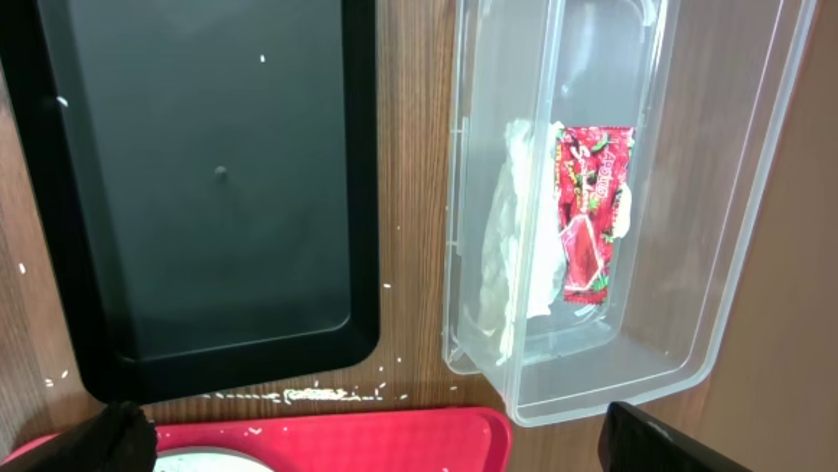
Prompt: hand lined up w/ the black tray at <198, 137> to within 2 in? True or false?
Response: False.

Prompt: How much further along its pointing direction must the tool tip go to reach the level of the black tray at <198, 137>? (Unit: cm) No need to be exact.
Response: About 22 cm.

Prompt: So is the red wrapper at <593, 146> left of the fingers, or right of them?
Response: Right.

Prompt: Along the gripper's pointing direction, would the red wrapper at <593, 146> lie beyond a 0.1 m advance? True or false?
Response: True.

